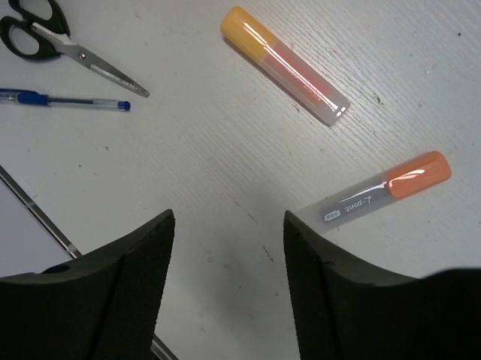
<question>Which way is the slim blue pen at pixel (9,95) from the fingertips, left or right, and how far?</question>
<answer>21.9 centimeters left</answer>
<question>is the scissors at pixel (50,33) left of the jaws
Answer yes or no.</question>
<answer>yes</answer>
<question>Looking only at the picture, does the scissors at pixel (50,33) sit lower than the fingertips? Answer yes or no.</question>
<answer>no</answer>
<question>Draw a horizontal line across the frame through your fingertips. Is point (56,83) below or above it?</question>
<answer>above</answer>
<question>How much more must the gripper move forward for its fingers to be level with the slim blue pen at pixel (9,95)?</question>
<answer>16.2 centimeters</answer>
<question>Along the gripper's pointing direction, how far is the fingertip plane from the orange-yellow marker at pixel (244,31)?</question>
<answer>14.8 centimeters</answer>
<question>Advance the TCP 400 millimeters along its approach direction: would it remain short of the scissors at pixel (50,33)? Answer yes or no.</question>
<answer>no</answer>
